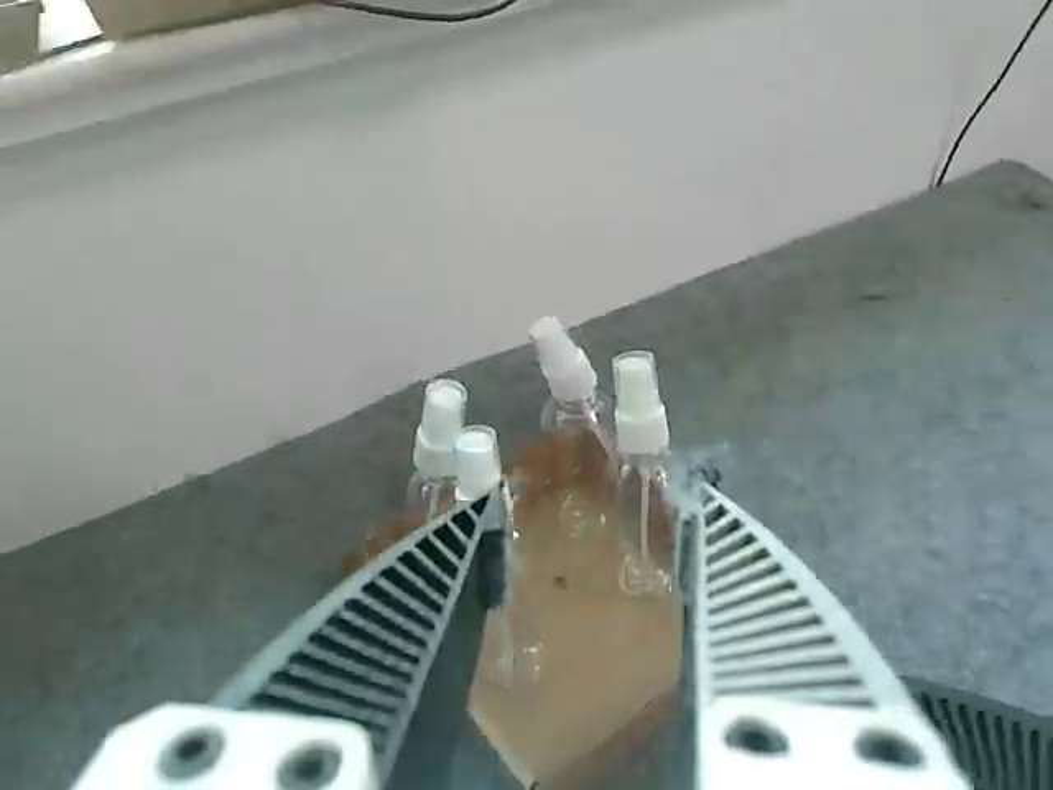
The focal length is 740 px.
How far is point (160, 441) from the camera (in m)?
0.478
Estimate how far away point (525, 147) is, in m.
0.482
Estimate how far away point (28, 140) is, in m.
0.359
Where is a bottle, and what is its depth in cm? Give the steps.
Pixel: (642, 423)
Edge pixels: (617, 473), (666, 472)
Size in the image = √((666 − 617)² + (473 − 472)²) = 49 px
Physical size ≈ 2.3 cm
Distance from the camera = focal length × physical size ÷ size in the image = 740 × 2.3 ÷ 49 = 34.7 cm
